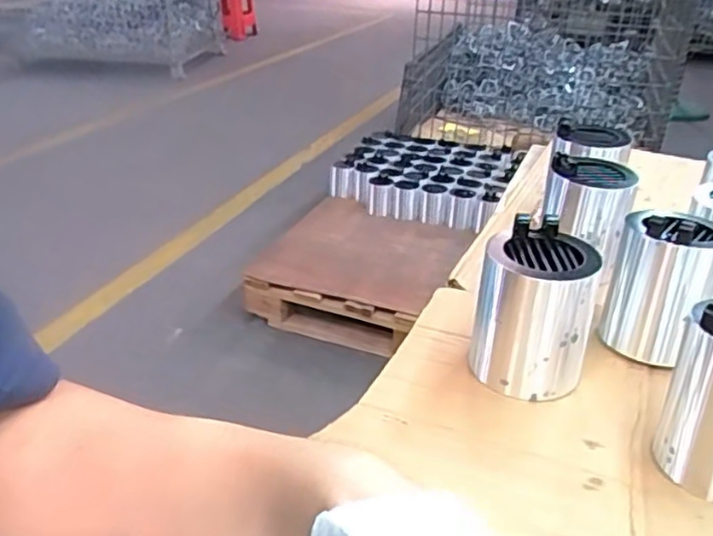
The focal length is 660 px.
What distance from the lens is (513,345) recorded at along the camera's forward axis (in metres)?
0.516

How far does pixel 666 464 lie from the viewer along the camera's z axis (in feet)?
1.478

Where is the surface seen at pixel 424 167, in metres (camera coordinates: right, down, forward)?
(0.250, -0.370, 2.454)

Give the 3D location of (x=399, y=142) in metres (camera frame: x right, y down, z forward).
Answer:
(0.175, -0.508, 2.701)

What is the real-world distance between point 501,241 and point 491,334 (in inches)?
2.97

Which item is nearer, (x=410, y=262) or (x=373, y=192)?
(x=410, y=262)

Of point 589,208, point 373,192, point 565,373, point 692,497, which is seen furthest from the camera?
point 373,192

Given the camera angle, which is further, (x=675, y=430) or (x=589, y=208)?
(x=589, y=208)

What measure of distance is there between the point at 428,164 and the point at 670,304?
1995 millimetres

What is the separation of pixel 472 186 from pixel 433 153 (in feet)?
1.230

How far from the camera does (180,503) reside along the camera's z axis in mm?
202

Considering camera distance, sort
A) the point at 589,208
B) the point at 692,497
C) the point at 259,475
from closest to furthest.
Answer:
the point at 259,475 < the point at 692,497 < the point at 589,208

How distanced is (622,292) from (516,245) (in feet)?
0.394

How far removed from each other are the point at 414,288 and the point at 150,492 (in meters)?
1.697

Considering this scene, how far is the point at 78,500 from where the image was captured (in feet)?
0.716

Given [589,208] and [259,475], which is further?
[589,208]

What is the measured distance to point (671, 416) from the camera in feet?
1.475

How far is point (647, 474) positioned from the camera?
450 millimetres

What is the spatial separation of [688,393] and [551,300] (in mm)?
107

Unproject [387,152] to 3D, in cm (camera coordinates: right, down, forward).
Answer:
(12.3, -45.8, 263.1)

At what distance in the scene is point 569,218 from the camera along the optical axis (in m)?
0.688

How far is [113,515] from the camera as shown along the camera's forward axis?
0.209 m

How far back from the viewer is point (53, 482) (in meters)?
0.224
